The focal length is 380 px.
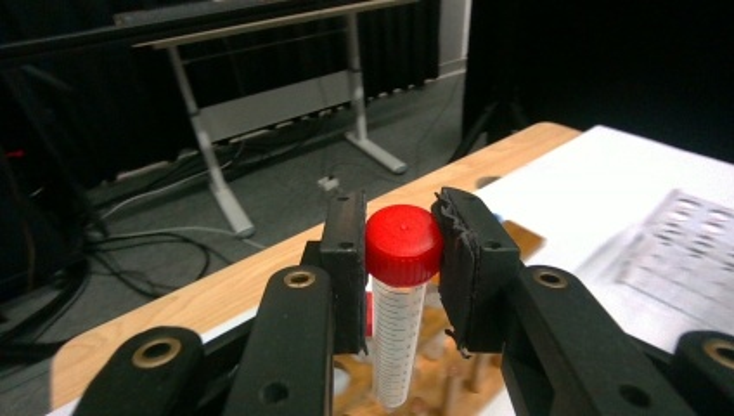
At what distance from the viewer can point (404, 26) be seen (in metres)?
2.315

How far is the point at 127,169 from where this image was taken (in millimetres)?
1877

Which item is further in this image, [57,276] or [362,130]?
[362,130]

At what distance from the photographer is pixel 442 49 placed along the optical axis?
264.2 centimetres

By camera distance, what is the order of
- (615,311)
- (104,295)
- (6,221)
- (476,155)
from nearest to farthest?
1. (615,311)
2. (476,155)
3. (6,221)
4. (104,295)

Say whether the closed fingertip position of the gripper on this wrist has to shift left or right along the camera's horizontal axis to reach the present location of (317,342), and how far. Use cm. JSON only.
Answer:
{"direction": "left", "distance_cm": 1.7}

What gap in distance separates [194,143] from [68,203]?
0.779 metres

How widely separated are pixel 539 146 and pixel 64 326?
142.1 centimetres

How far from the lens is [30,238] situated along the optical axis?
110.7 cm

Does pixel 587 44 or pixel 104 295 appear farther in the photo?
pixel 104 295

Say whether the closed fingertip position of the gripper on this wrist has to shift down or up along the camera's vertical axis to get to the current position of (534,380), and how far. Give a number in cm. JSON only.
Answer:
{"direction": "down", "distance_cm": 2.4}

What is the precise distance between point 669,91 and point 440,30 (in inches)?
70.56

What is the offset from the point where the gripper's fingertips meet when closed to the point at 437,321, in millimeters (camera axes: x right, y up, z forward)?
(35, -65, 127)

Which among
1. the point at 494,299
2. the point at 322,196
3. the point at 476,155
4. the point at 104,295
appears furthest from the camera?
the point at 322,196

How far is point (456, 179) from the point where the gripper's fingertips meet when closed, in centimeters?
47.5

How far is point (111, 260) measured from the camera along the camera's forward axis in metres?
1.398

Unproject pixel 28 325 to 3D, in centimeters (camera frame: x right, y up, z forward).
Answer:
(-103.4, -35.5, 114.1)

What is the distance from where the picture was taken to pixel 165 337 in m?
0.060

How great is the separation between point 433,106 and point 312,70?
78.3 cm

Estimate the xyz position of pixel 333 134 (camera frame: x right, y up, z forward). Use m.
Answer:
(-0.192, 0.422, 2.142)

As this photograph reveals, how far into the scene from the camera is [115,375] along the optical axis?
53 mm

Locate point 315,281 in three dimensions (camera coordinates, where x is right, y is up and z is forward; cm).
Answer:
(-1.0, -1.4, 7.1)

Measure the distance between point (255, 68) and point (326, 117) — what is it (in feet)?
1.869

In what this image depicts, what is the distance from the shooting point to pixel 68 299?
1.238 metres

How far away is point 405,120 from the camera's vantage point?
7.237 ft

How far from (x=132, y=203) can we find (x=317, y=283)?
1950 millimetres

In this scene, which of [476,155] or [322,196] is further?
[322,196]
